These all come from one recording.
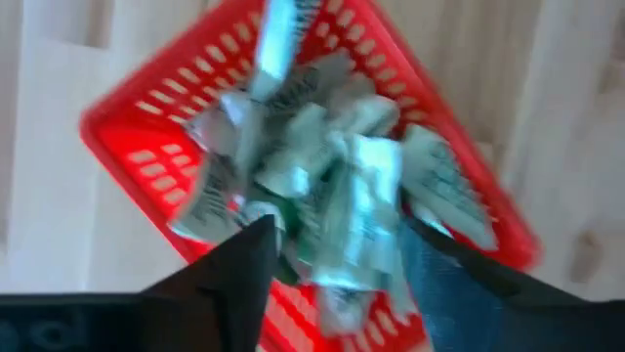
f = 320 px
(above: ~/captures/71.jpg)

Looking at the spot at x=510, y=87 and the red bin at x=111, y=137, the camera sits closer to the red bin at x=111, y=137.
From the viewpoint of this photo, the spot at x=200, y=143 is 161 millimetres away.
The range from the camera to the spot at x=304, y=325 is 151 millimetres.
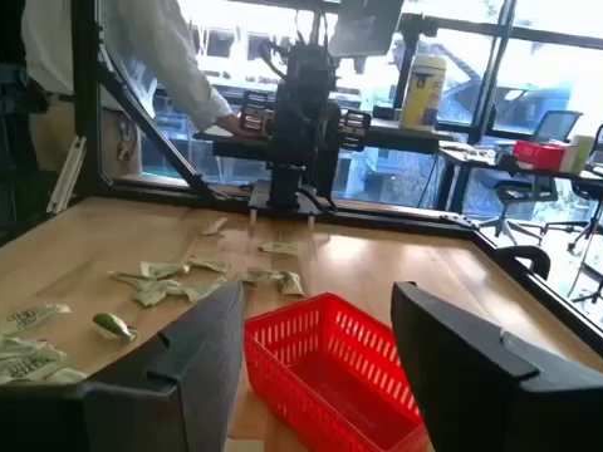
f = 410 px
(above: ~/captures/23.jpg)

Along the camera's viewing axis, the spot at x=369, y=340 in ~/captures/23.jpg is 362 millimetres out.
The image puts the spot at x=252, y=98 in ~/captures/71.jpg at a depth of 132 millimetres.
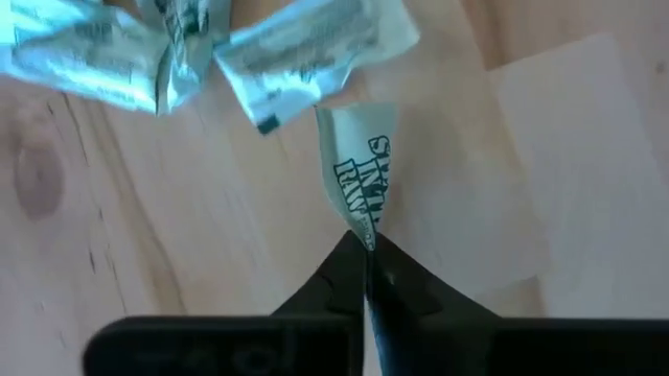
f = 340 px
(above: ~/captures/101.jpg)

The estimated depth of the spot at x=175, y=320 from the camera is 36 millimetres.
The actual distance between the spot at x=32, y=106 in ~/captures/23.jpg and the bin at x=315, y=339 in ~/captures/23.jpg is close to 746 millimetres.
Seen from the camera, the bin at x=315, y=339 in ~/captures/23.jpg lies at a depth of 388 millimetres.
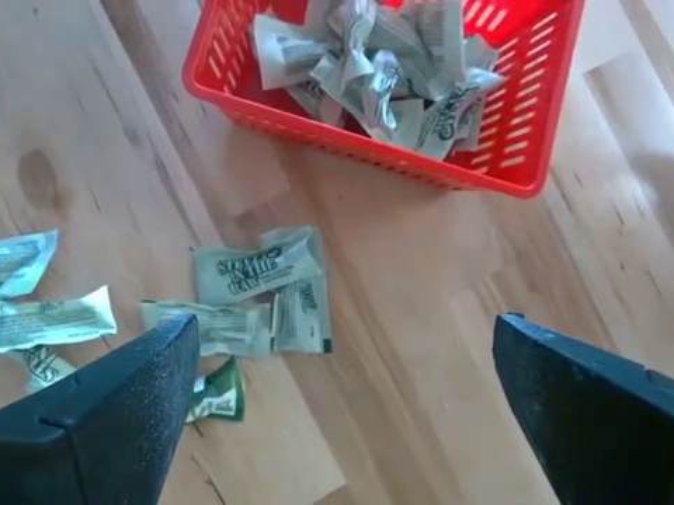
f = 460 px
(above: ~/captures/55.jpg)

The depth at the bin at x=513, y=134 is 217 millimetres.
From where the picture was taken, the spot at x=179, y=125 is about 226 millimetres away.
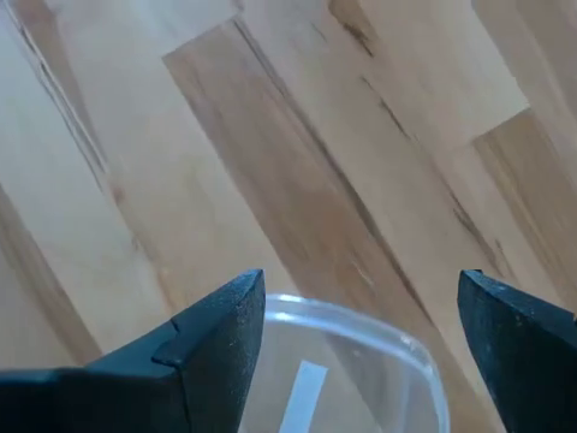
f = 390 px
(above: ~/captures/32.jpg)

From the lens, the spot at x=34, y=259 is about 181 millimetres away.
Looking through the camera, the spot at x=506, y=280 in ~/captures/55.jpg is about 249 millimetres away.
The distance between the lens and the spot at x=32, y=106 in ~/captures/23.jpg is 772 millimetres.
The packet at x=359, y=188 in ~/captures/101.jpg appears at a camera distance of 95 millimetres.
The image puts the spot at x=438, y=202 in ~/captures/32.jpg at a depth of 169 millimetres.
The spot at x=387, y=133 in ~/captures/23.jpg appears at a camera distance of 1233 millimetres.
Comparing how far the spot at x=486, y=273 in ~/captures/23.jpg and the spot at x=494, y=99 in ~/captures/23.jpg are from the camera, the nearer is the spot at x=486, y=273 in ~/captures/23.jpg.
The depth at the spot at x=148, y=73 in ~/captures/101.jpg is 110 millimetres.
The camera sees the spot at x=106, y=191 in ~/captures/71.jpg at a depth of 170 millimetres.
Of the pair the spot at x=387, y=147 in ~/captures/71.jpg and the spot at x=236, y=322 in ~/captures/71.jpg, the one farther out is the spot at x=387, y=147 in ~/captures/71.jpg.
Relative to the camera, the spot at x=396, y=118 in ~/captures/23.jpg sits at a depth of 1388 millimetres.
